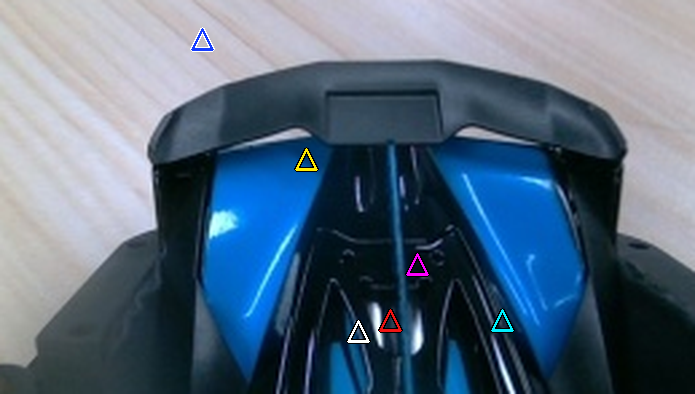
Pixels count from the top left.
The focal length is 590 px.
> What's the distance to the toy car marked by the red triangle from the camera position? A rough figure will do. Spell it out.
three inches
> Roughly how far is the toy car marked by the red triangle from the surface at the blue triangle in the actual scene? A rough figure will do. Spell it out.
four inches
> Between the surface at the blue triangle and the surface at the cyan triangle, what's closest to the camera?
the surface at the cyan triangle
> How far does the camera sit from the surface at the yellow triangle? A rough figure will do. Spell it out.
three inches
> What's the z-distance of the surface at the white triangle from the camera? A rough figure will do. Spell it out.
three inches
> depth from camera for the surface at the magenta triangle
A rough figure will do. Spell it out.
three inches
